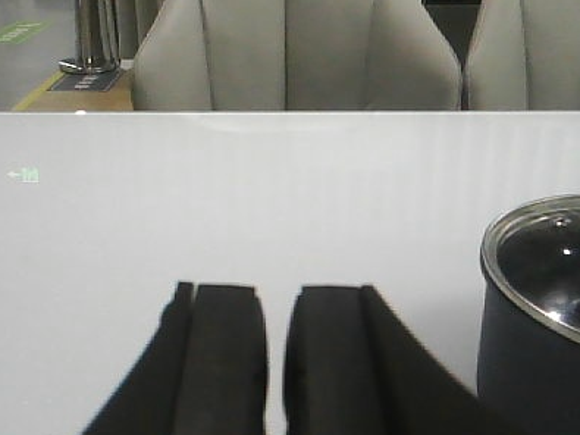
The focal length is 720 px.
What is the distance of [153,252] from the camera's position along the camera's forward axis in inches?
21.80

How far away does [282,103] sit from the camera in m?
1.162

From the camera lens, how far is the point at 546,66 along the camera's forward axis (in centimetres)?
114.8

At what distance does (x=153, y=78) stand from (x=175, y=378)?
0.971 meters

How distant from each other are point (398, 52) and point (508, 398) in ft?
2.609

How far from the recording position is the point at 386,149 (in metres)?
0.768

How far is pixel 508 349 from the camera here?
0.351m

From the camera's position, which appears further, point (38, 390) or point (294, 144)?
point (294, 144)

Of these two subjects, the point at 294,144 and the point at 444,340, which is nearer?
the point at 444,340

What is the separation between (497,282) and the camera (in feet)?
1.127

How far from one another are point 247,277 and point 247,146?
27.1cm

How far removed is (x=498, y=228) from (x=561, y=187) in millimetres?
316

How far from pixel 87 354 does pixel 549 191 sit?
441 mm

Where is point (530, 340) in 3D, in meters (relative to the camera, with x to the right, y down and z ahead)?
(0.107, 0.054, 0.328)

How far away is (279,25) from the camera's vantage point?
113.8 cm

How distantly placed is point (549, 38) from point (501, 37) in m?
0.103

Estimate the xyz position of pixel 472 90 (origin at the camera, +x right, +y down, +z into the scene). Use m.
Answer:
(0.270, -0.188, 1.062)

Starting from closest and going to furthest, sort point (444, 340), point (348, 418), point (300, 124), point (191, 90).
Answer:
point (348, 418), point (444, 340), point (300, 124), point (191, 90)

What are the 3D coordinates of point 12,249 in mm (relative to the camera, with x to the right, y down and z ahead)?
(-212, 24, 551)

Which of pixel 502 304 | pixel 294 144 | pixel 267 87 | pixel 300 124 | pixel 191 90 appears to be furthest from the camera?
pixel 267 87

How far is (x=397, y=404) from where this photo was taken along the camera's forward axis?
8.3 cm

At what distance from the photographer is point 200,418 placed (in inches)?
3.28

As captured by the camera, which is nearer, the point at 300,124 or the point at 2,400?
the point at 2,400
